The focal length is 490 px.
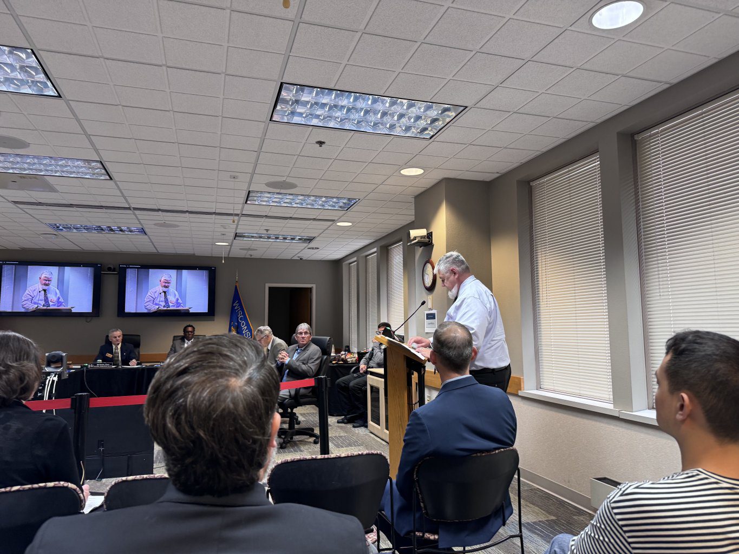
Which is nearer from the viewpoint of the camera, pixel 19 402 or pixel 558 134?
pixel 19 402

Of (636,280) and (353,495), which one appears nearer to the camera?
(353,495)

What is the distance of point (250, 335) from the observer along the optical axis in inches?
397

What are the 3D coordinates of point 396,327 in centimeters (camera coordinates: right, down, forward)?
(46, 85, 825)

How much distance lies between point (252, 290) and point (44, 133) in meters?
7.10

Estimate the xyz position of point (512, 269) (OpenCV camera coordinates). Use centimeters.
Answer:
(138, -8, 470)

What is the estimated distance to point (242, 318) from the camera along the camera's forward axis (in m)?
10.2

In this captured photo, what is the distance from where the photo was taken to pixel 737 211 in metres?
2.91

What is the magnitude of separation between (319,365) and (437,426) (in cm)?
390

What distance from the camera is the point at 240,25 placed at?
8.16 ft

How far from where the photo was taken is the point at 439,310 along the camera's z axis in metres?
5.08

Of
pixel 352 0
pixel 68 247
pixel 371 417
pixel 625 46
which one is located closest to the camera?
pixel 352 0

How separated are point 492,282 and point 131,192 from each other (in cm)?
415

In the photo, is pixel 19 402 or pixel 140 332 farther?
pixel 140 332

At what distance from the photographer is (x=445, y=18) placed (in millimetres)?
2465

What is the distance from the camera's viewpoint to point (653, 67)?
9.64ft

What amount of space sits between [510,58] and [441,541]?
2.55m

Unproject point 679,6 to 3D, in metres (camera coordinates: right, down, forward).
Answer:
(1.50, -1.31, 2.36)

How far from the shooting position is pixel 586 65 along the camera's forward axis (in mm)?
2912

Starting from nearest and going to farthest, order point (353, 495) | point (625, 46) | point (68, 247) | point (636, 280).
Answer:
1. point (353, 495)
2. point (625, 46)
3. point (636, 280)
4. point (68, 247)

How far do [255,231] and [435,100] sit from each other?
5.09m

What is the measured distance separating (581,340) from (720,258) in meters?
1.30

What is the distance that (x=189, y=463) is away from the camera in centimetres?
78
